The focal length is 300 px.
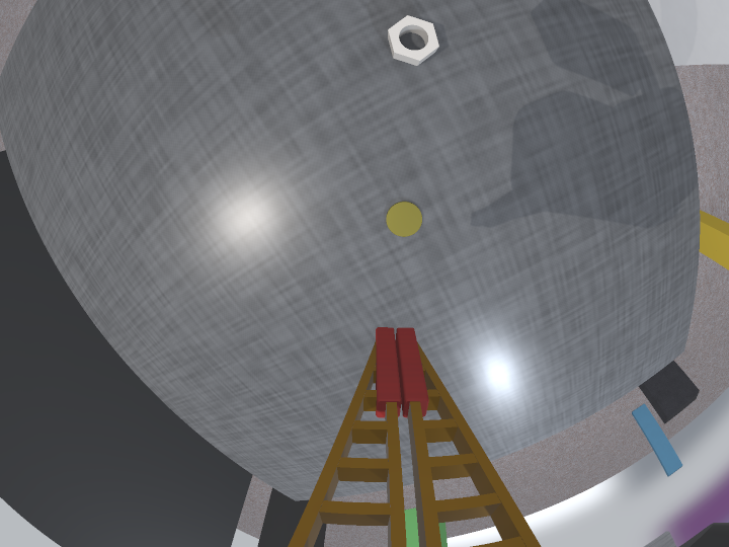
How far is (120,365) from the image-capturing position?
37.5cm

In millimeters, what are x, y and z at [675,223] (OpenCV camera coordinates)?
(289, -46, 167)

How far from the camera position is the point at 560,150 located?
15.9 cm

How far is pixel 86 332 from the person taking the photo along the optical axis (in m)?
0.34

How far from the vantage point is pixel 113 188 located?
0.18m

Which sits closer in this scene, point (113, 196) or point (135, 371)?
point (113, 196)

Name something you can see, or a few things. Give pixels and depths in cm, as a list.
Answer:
- nut (415, 28): 12.9 cm
- coin (404, 219): 18.6 cm

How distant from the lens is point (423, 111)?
15.8cm

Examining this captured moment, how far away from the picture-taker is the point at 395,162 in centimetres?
17.3

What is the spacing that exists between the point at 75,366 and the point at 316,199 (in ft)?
1.54

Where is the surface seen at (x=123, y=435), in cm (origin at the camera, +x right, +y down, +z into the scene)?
(-38.2, 25.5, 31.6)

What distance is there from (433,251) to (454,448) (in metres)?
0.25

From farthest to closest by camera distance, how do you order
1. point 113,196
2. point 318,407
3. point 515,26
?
point 318,407 → point 113,196 → point 515,26

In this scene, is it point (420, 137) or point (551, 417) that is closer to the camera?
point (420, 137)

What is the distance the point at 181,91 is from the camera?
6.02 inches

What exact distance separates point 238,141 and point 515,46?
7.42 inches

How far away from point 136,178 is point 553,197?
12.22 inches

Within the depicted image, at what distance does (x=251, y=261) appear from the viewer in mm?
207
